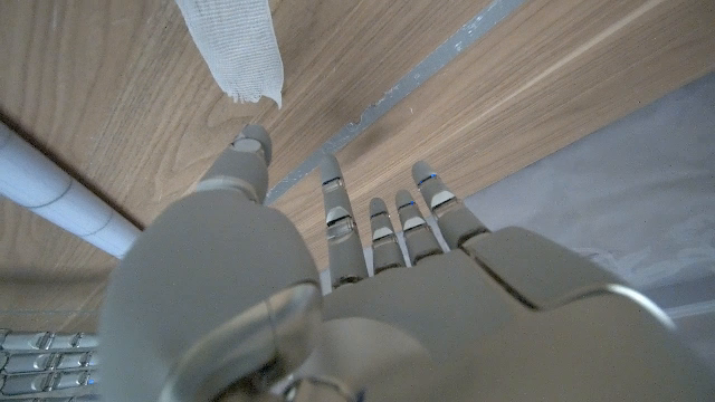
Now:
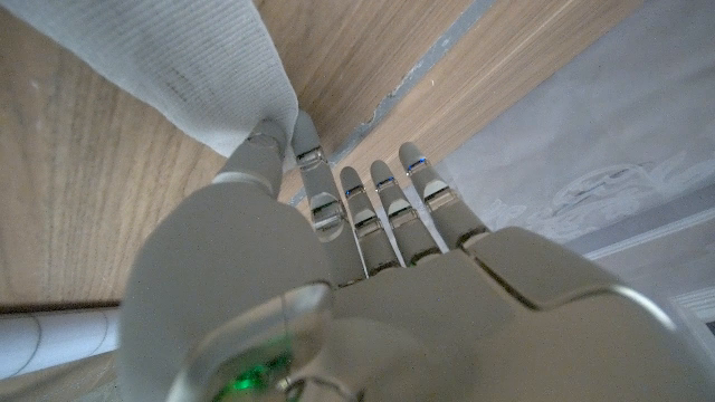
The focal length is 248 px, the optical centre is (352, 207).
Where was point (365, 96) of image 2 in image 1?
[354, 97]
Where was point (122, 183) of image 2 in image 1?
[172, 86]
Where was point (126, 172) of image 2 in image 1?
[178, 78]
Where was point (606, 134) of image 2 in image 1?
[581, 218]
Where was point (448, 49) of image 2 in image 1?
[422, 84]
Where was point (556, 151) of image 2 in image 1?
[536, 224]
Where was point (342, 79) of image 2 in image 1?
[335, 72]
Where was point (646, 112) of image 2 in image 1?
[619, 206]
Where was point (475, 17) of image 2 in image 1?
[441, 64]
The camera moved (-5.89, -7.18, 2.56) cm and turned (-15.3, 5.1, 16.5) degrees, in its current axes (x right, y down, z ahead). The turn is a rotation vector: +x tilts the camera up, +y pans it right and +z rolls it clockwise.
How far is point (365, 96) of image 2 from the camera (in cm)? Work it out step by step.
Match in image 1: (354, 97)
Lens distortion: small, but non-square pixels can throw off triangulation
Depth ≈ 16.4 cm
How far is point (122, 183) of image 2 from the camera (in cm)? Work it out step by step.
Match in image 1: (172, 86)
Lens distortion: small, but non-square pixels can throw off triangulation
Depth ≈ 12.2 cm
